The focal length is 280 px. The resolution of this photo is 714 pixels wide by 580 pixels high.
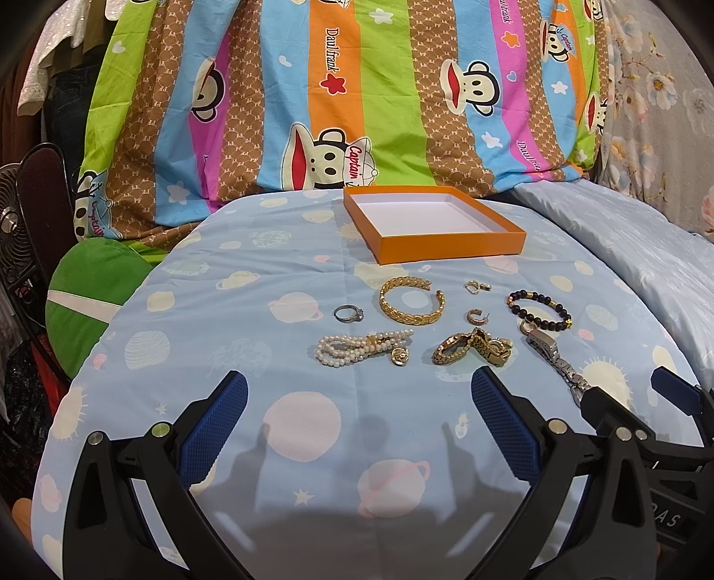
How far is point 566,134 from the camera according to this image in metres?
0.62

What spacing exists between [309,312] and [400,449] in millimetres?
132

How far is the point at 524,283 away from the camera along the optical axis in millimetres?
264

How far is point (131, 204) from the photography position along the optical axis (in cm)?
41.7

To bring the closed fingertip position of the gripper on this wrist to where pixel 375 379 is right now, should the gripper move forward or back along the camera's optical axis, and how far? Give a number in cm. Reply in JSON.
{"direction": "forward", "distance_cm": 4.4}

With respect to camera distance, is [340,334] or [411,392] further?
[340,334]

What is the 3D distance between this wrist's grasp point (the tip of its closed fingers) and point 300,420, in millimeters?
57

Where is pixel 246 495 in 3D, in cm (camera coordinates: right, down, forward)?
(-5.8, 10.8, 10.6)

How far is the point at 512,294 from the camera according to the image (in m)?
0.24

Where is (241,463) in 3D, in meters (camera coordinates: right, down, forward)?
(-0.064, 0.097, 0.121)

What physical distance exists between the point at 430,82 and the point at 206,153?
61.2 centimetres

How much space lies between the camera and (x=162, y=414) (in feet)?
0.45

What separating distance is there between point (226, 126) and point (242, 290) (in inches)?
21.92

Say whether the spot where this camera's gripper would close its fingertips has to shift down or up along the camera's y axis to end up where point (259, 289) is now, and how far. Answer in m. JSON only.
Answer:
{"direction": "up", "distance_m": 0.035}

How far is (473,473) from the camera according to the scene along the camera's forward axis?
0.12 meters

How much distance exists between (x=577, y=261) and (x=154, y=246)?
0.80 meters

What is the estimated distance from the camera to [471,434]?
0.14 meters

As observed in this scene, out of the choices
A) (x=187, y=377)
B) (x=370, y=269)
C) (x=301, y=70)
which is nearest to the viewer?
(x=187, y=377)

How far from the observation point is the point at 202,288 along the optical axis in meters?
0.25

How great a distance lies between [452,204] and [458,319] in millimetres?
323

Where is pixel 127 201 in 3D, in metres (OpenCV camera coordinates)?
(-0.484, -0.186, 0.407)

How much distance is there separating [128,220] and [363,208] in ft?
1.68

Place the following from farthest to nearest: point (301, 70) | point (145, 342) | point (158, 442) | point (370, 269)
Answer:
point (301, 70) → point (370, 269) → point (145, 342) → point (158, 442)

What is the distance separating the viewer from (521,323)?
0.21m

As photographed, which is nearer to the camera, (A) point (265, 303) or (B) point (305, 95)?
(A) point (265, 303)

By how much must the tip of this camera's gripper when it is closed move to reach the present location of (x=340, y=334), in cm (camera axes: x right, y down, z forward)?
(-1.2, 0.0, 7.6)

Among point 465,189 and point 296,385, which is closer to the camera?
point 296,385
